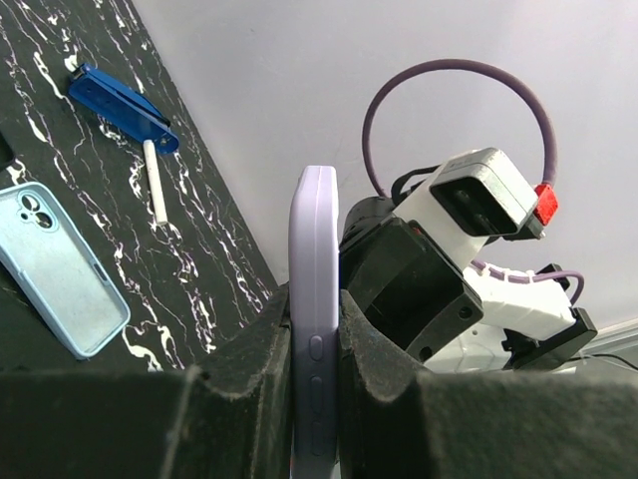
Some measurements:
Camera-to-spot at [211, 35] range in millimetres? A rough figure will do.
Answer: Approx. 737 millimeters
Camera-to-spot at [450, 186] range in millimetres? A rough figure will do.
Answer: Approx. 232 millimeters
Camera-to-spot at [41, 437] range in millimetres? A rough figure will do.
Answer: Approx. 31 millimeters
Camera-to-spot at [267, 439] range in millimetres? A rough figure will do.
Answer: Approx. 64 millimeters
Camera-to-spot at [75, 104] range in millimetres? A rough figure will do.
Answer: Approx. 480 millimeters
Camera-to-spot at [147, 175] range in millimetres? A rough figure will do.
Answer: Approx. 554 millimeters
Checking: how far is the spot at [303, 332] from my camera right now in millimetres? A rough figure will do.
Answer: Approx. 102 millimeters
